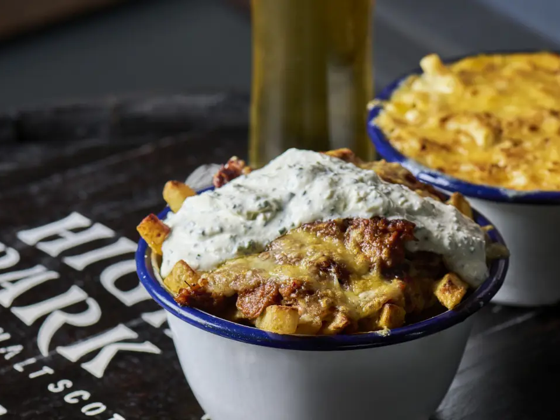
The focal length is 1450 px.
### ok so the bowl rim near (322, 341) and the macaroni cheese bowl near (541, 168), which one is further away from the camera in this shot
The macaroni cheese bowl is more distant.

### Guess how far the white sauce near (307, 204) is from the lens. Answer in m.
0.466 meters, roughly.

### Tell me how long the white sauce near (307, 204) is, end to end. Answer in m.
0.100 meters end to end.

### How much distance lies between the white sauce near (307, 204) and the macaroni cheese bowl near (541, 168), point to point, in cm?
It's about 11.7 centimeters.

